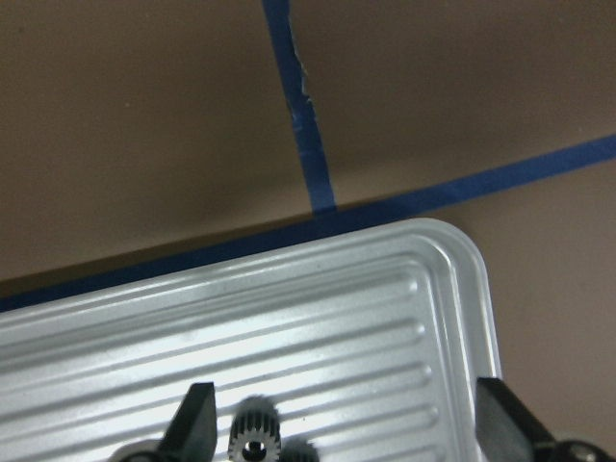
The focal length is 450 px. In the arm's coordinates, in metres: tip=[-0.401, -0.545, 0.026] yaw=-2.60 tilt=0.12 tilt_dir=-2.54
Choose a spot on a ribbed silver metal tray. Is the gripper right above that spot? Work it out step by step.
Ribbed silver metal tray: at (362, 329)
Going straight down, the gripper lands at: (330, 362)
Gap right in the image: about 0.014 m
Gap up in the image: about 0.014 m
Image right, in the arm's axes = (cos(yaw), sin(yaw)) = (cos(-2.60), sin(-2.60)) = (-0.857, -0.516)
Image up, in the arm's axes = (-sin(yaw), cos(yaw)) = (0.516, -0.857)
Move = gap right * image right + gap up * image up = 0.014 * (-0.857, -0.516) + 0.014 * (0.516, -0.857) = (-0.005, -0.019) m
Goal = tip + move = (-0.401, -0.545) + (-0.005, -0.019) = (-0.406, -0.564) m
Distance to move = sqrt((-0.005)^2 + (-0.019)^2) = 0.01965 m
Lined up (within 0.02 m)? 0.01965 < 0.02, so yes
